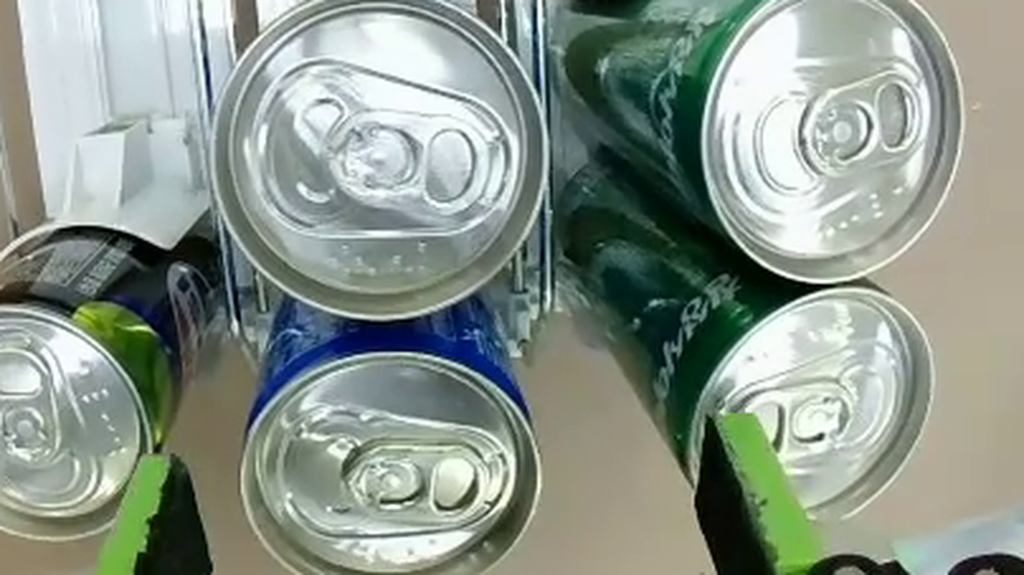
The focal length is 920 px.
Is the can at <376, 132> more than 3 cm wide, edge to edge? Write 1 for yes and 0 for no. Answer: 1
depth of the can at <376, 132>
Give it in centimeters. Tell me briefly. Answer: The camera is 13.6 cm from the can at <376, 132>.
